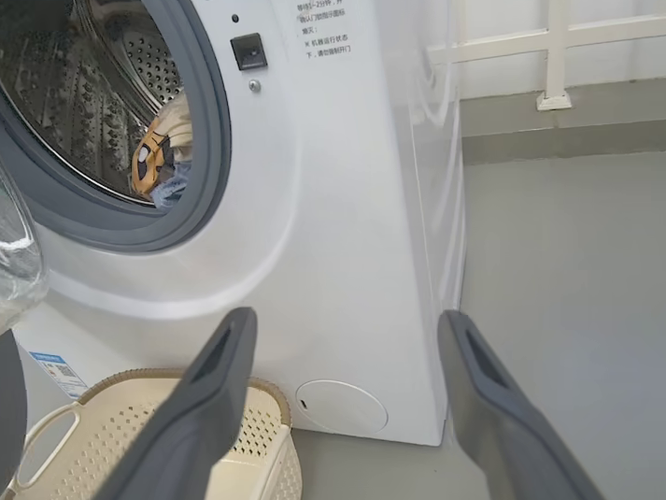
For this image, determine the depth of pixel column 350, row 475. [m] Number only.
0.493
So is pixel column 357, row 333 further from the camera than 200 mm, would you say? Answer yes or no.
yes
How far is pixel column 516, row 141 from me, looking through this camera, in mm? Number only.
906
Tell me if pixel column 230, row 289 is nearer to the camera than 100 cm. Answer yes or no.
yes
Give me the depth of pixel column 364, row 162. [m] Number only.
0.303
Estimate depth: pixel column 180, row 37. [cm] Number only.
30.3
